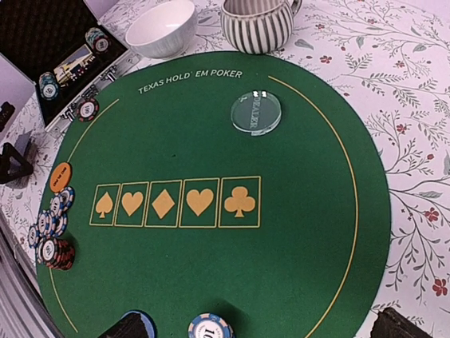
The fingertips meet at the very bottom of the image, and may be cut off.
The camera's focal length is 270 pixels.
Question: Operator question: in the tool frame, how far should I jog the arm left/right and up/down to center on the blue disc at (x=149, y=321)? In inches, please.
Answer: 4.5 inches to the left; 5.7 inches down.

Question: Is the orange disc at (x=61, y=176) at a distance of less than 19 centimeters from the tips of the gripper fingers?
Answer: No.

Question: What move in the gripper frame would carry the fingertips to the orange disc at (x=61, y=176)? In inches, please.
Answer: 11.8 inches to the left; 1.5 inches down; 10.1 inches forward.

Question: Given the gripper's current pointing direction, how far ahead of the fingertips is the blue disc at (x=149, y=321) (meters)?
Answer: 0.105 meters.

